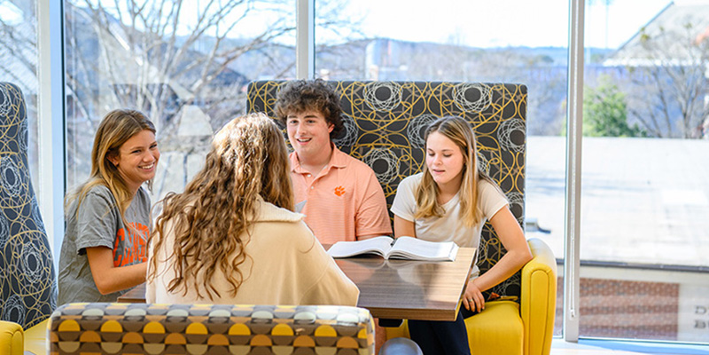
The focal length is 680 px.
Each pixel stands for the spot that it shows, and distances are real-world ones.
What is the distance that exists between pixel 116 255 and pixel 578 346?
218cm

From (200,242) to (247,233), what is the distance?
10 cm

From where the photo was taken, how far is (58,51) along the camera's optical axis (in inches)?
140

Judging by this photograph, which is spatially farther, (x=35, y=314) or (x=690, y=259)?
(x=690, y=259)

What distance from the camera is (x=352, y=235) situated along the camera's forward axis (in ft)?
8.69

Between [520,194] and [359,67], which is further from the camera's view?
[359,67]

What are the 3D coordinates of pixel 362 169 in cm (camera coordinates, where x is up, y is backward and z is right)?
(3, -269, 3)

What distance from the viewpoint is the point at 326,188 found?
2678 mm

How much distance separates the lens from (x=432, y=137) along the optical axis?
7.85 ft

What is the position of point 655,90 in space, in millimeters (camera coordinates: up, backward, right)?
(402, -3141, 1385)

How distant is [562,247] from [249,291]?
89.3 inches

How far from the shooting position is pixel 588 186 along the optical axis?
321cm

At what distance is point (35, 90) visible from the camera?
11.5 feet

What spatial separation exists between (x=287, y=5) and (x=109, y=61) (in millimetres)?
1002

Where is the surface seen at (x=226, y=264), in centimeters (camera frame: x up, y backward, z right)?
(-17, -133, -25)

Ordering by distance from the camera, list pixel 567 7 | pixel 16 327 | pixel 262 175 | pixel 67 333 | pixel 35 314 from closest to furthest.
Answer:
pixel 67 333 < pixel 262 175 < pixel 16 327 < pixel 35 314 < pixel 567 7

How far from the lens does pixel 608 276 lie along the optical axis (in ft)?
10.7

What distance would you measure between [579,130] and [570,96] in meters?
0.17

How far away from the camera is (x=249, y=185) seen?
1.40 m

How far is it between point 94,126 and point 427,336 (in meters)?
2.33

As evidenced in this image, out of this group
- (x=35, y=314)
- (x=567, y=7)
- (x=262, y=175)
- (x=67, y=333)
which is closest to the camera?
(x=67, y=333)

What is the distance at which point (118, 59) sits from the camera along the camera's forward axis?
3.57m

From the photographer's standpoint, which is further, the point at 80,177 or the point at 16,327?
the point at 80,177
